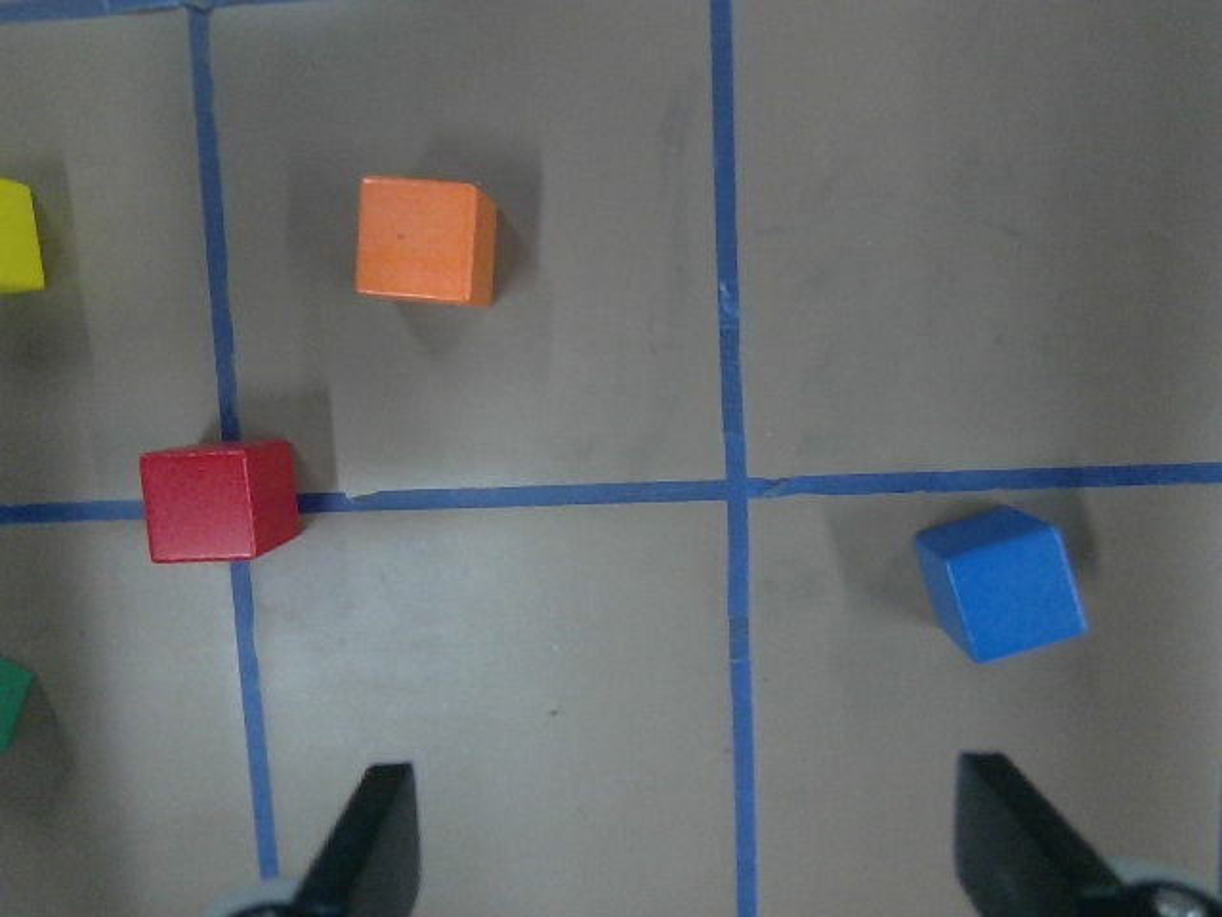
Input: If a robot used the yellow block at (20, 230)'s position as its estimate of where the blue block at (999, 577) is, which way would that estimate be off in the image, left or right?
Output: left
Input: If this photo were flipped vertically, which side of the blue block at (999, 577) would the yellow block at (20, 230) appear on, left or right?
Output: left
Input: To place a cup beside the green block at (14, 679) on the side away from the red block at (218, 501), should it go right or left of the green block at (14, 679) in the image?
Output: left
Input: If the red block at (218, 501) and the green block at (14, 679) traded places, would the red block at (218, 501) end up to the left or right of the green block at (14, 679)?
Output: left
